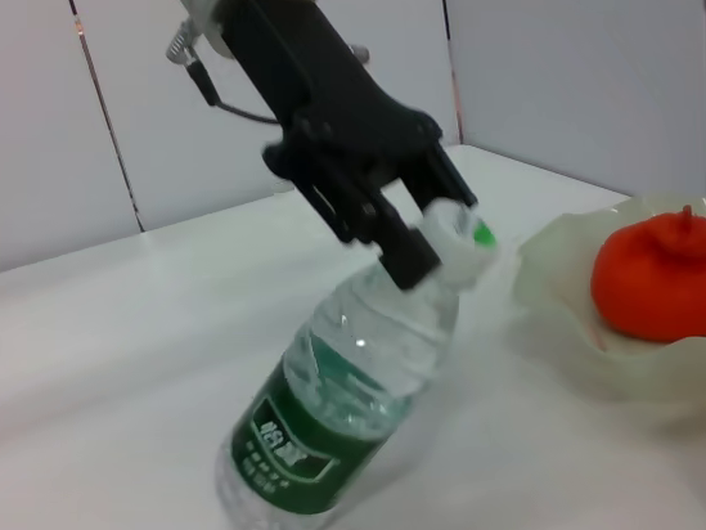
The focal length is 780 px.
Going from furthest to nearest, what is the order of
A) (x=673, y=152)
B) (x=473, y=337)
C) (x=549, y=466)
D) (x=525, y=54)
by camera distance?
(x=525, y=54) > (x=673, y=152) > (x=473, y=337) > (x=549, y=466)

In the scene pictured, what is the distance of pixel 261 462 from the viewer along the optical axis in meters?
0.344

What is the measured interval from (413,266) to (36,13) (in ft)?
2.085

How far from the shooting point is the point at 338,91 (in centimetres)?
33.0

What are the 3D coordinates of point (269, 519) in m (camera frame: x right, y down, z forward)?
(-0.038, 0.115, 0.356)

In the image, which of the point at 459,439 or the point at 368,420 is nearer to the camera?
the point at 368,420

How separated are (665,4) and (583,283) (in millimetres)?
249

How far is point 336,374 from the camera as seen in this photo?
324 mm

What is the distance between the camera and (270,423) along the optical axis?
340mm

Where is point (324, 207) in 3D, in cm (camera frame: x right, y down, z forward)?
(-1.2, -2.4, 32.1)

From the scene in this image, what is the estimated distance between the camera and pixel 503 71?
0.845 meters

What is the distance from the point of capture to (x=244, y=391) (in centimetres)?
51.6

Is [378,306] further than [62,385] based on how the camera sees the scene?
No

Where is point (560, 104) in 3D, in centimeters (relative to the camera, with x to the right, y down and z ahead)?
(20.5, -15.9, 76.9)

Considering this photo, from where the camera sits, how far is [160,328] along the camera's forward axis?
0.633 metres

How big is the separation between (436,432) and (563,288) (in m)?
0.133

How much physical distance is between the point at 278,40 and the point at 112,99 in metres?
0.553

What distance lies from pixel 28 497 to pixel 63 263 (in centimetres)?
41.5

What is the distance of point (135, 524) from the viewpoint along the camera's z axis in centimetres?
41.2

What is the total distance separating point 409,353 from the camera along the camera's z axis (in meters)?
0.321

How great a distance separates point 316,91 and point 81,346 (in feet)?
1.279

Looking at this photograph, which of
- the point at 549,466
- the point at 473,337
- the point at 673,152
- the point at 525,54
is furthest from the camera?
the point at 525,54

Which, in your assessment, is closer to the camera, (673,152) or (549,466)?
(549,466)
